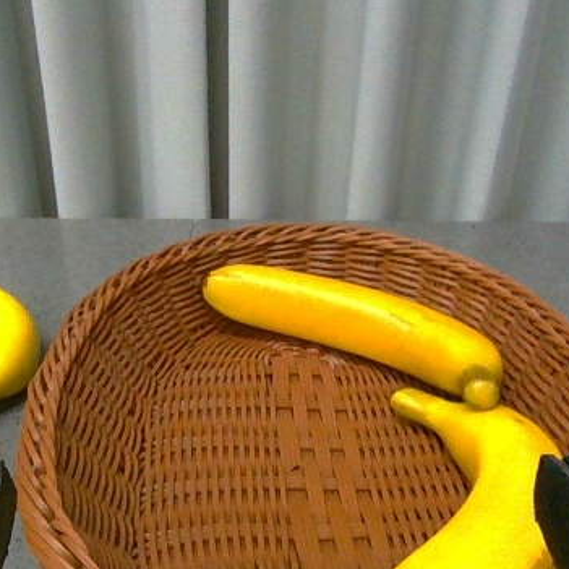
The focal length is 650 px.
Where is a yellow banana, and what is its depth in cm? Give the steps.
Pixel: (381, 326)
Opposite edges: (214, 270), (501, 374)
Span in pixels = √((501 - 214)² + (374 - 270)²) = 305 px
True span ≈ 17.9 cm
Depth = focal length · true span / span in pixels = 650 · 17.9 / 305 = 38.1 cm
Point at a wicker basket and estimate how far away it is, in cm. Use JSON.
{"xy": [222, 477], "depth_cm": 31.3}
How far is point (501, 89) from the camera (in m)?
0.596
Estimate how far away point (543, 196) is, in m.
0.673
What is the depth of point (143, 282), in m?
0.388
